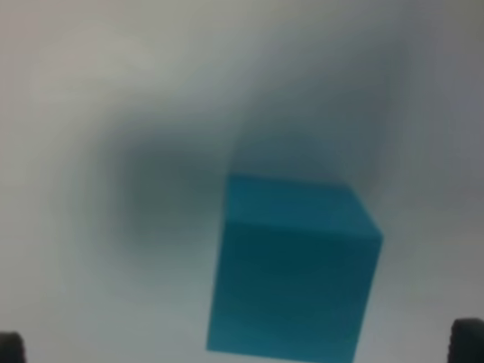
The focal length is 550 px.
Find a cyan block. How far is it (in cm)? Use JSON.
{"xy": [301, 243], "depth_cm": 14.2}
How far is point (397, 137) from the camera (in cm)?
16.6
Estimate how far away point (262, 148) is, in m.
0.168
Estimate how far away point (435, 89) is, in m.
0.160
